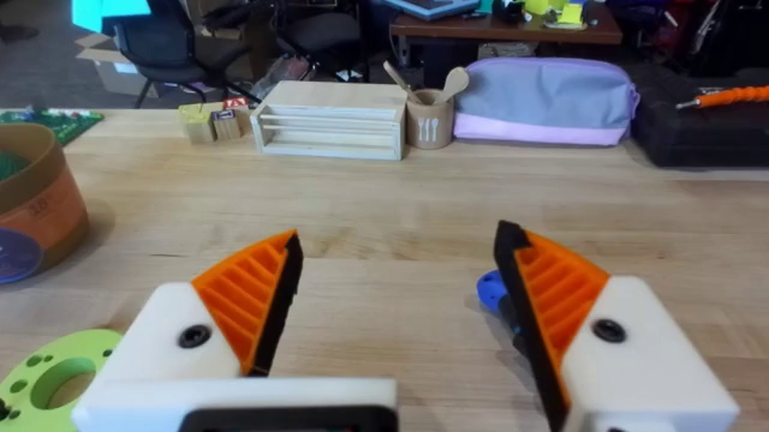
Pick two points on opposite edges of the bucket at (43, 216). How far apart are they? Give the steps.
Physical size ≈ 13.6 cm
Opposite edges: (44, 127), (44, 270)
Size in the image = 270 - 127 = 143 px
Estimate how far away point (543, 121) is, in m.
0.533
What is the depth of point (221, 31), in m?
2.558
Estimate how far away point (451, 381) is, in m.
0.309
